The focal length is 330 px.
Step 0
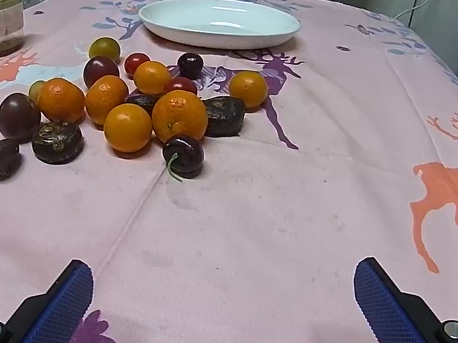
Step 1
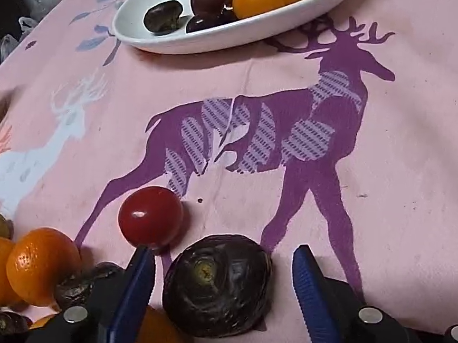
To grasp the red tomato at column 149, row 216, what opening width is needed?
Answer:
3.3 cm.
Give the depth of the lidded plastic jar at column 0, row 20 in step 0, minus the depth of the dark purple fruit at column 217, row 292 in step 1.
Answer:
24.4 cm.
